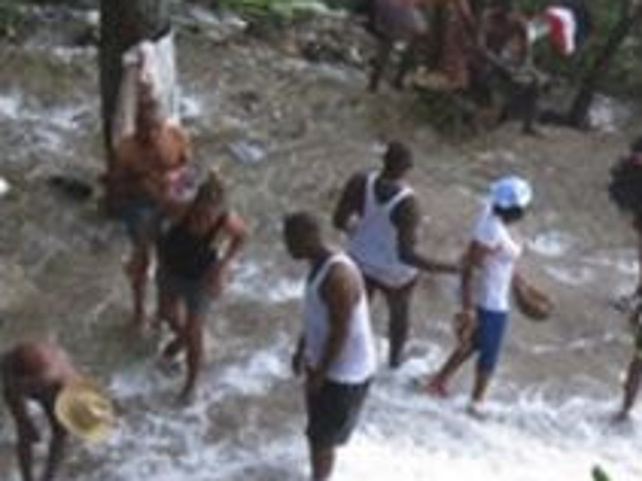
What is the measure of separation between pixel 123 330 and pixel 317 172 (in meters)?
2.68

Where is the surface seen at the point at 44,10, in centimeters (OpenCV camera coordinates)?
(-211, -175, 1431)

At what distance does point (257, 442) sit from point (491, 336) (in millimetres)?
1359

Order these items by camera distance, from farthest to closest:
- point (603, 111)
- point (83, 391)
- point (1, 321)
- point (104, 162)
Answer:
point (603, 111)
point (104, 162)
point (1, 321)
point (83, 391)

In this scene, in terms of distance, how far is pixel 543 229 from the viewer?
1240cm

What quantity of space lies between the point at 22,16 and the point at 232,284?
4.25 meters

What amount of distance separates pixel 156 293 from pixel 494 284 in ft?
6.82

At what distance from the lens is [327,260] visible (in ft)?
26.6

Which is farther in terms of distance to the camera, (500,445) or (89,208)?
(89,208)

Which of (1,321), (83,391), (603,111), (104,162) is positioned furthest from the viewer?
(603,111)

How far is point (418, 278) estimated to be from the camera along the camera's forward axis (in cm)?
1025

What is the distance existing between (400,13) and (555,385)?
3.84 m

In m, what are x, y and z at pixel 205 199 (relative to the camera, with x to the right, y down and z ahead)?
(-0.56, -0.20, 9.01)

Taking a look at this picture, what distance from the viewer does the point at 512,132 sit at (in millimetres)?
13686

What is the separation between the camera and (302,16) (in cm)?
1524

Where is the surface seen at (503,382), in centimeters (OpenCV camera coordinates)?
(102, 79, 1017)

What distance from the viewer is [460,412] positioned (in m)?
9.72

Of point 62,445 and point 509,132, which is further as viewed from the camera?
point 509,132

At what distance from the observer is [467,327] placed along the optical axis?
374 inches

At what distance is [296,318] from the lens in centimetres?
1035

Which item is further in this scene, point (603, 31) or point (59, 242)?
point (603, 31)

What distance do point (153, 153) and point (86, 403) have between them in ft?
6.46

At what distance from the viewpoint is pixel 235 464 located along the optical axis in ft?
29.1
